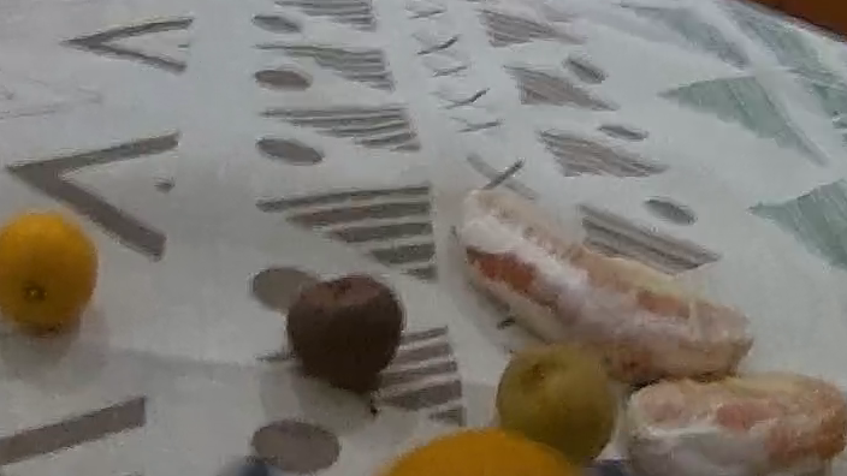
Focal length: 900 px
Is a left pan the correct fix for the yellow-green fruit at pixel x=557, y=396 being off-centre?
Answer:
no
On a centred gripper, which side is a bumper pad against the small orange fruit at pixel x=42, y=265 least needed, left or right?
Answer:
right
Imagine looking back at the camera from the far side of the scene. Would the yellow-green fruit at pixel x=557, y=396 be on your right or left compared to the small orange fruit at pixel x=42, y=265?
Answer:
left
